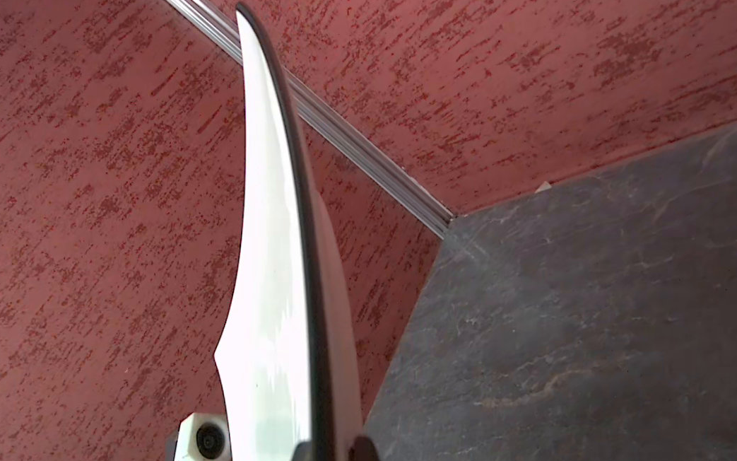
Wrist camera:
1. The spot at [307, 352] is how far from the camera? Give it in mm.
81 mm.
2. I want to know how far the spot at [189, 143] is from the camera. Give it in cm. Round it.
72 cm.
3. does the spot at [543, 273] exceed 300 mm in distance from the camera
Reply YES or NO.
YES.
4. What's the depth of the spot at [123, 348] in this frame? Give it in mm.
628 mm.
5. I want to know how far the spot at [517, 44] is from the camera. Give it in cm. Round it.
57 cm.
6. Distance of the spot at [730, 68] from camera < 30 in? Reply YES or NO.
YES.
